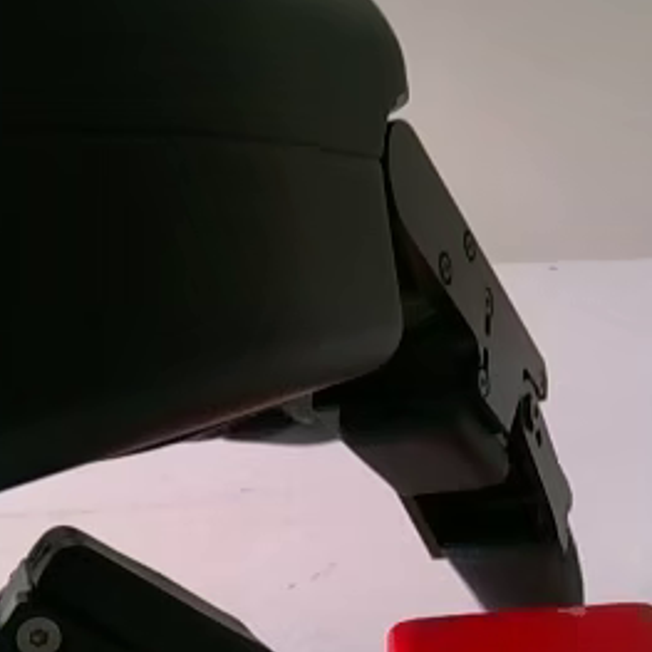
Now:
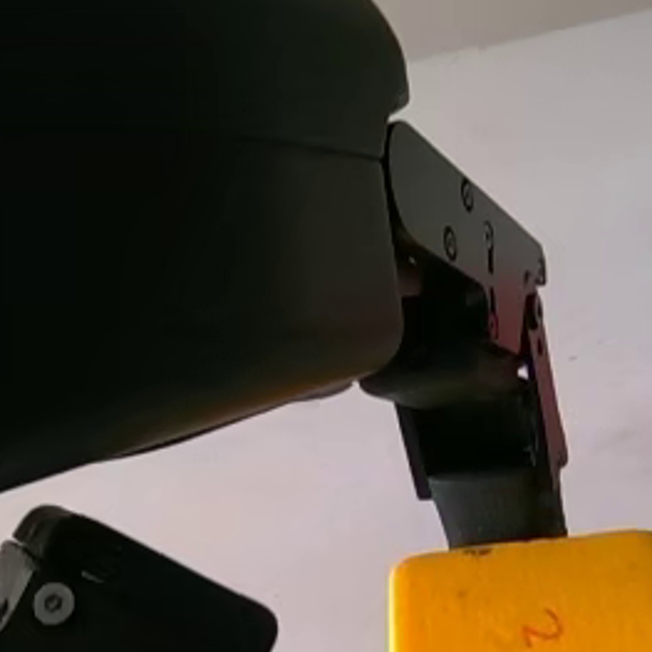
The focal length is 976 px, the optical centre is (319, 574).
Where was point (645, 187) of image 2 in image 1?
out of view
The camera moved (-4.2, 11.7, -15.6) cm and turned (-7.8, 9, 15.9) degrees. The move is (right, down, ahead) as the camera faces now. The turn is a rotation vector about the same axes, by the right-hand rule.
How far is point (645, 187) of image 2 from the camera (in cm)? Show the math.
Same point in image 1: out of view, so can't triangulate
Depth ≈ 37.3 cm
